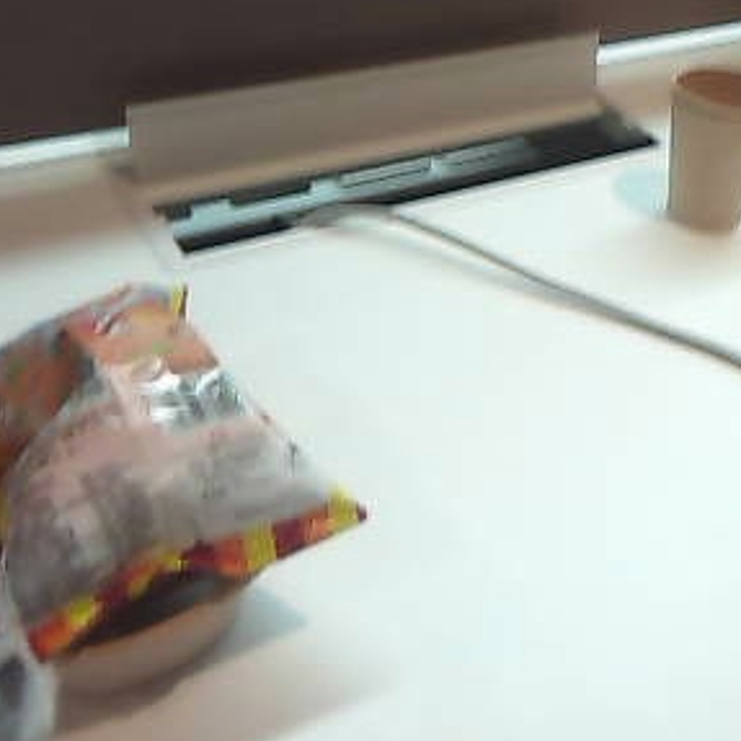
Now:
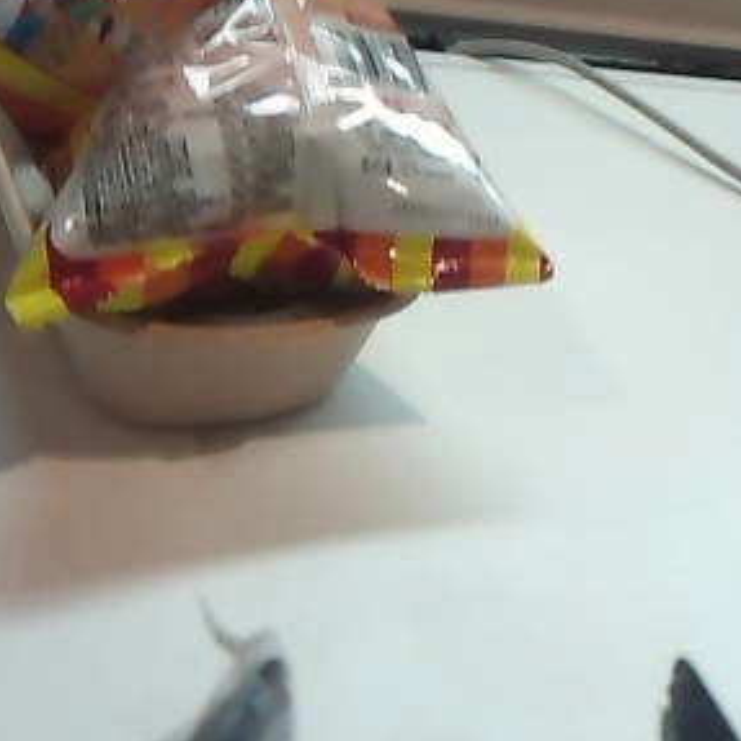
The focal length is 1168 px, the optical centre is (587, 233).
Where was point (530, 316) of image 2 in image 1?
[384, 492]
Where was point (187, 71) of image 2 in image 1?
[60, 468]
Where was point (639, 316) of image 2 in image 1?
[472, 463]
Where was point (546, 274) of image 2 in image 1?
[364, 517]
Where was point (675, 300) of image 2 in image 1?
[502, 436]
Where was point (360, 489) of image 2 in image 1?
[266, 699]
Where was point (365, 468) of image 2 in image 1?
[267, 680]
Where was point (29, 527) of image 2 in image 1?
out of view
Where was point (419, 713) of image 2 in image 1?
out of view
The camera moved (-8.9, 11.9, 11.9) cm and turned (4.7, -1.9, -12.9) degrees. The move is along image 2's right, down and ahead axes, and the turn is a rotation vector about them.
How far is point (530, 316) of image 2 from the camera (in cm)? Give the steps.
In image 1: (384, 492)
Lens distortion: small
Corrected for the turn = (384, 492) rotated by (-4.7, 1.9, 12.9) degrees = (356, 543)
Shift in y = 543 - 316 = 227 px
Pixels from centre = 543 - 233 = 310 px
Depth = (focal length * move down - pixels from centre * move ahead) / shift = (1168 * 11.9 - 310 * 11.9) / 227 = (13899.2 - 3689) / 227 = 10210.2 / 227 = 45.0 cm
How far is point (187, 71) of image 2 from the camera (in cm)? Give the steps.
In image 1: (60, 468)
Lens distortion: small
Corrected for the turn = (60, 468) rotated by (-4.7, 1.9, 12.9) degrees = (48, 444)
Shift in y = 444 - 71 = 373 px
Pixels from centre = 444 - 233 = 211 px
Depth = (focal length * move down - pixels from centre * move ahead) / shift = (1168 * 11.9 - 211 * 11.9) / 373 = (13899.2 - 2510.9) / 373 = 11388.3 / 373 = 30.5 cm
